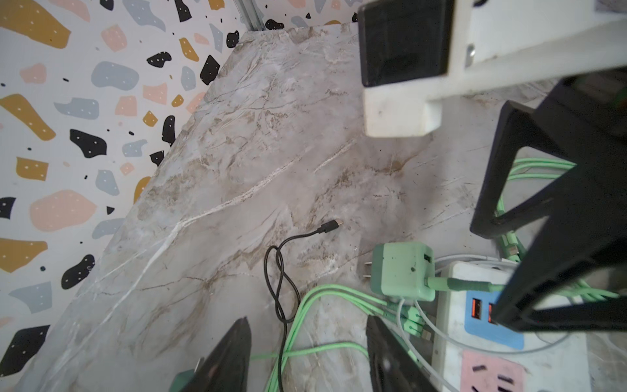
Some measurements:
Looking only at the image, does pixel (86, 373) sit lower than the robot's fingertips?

yes

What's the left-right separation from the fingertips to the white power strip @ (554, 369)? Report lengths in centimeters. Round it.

right 15

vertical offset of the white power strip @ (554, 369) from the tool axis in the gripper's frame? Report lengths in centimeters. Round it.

down 6

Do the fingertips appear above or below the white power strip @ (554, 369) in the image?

above

